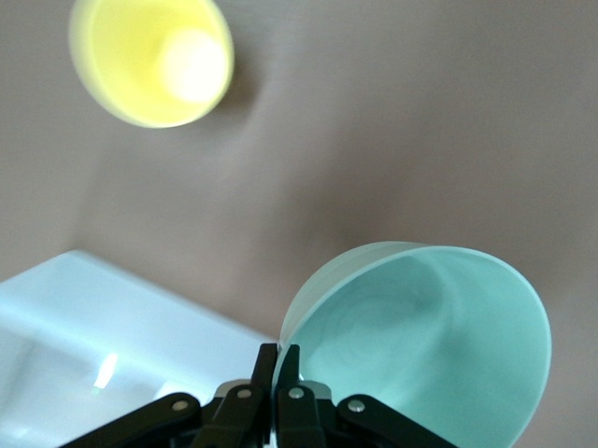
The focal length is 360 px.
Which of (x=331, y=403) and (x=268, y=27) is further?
(x=268, y=27)

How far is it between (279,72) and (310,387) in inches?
7.95

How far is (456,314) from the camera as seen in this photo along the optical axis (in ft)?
0.622

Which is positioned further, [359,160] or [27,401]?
[27,401]

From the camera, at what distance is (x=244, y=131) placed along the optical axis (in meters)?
0.260

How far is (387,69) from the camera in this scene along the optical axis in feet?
0.808

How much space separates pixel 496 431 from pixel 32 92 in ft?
1.128

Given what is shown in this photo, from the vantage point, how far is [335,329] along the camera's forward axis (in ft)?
0.638

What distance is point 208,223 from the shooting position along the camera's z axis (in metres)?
0.281

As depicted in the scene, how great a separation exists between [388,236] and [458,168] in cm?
7.3

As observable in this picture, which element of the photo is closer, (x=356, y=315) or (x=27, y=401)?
(x=356, y=315)

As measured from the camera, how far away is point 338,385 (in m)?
0.199

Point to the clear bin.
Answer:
(84,327)

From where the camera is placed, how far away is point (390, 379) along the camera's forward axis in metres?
0.203

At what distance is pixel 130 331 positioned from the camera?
23.1 cm

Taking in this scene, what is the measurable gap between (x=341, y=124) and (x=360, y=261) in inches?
5.81

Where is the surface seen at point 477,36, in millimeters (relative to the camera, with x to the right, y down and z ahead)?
(118, -128, 240)

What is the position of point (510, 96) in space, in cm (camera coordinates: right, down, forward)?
(14.7, -9.3, 25.3)
